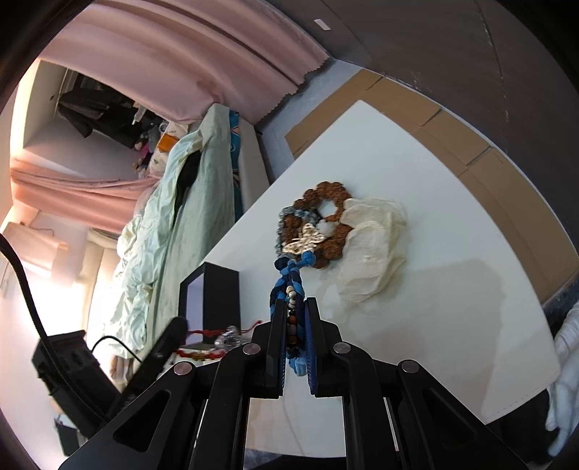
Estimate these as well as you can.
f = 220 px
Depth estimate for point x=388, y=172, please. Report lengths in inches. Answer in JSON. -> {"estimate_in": 7.5}
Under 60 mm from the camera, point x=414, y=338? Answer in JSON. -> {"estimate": false}
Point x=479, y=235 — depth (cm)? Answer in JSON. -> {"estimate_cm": 11.7}
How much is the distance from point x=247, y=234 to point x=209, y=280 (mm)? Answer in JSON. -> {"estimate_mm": 97}
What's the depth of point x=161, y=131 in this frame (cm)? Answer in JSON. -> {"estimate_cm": 145.7}
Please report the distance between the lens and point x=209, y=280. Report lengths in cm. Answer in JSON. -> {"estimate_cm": 28.7}
